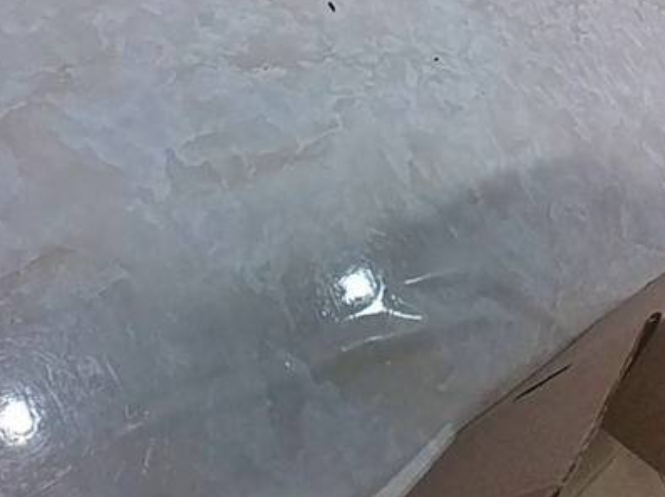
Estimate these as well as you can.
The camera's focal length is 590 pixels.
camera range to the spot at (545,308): 27.1 cm
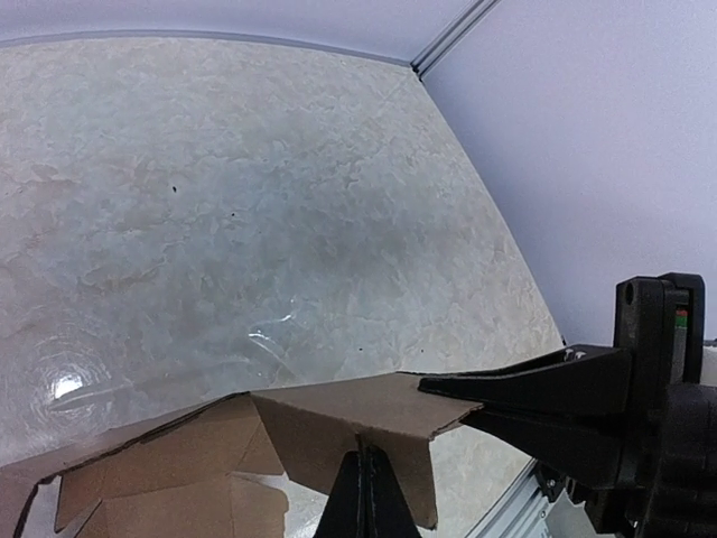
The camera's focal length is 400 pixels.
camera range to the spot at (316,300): 39.0 cm
